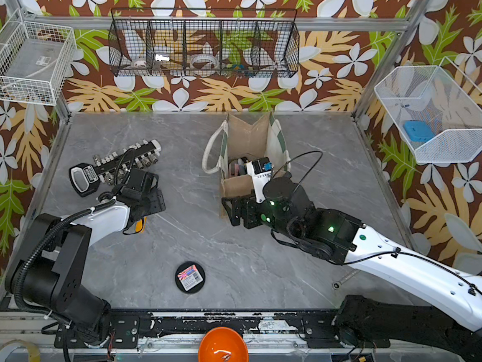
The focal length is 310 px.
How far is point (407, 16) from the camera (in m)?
0.943
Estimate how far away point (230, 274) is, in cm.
84.6
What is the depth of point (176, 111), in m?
1.263
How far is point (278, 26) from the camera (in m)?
0.936
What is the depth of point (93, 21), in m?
0.937
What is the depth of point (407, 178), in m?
0.984
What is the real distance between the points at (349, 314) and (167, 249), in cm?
47.9
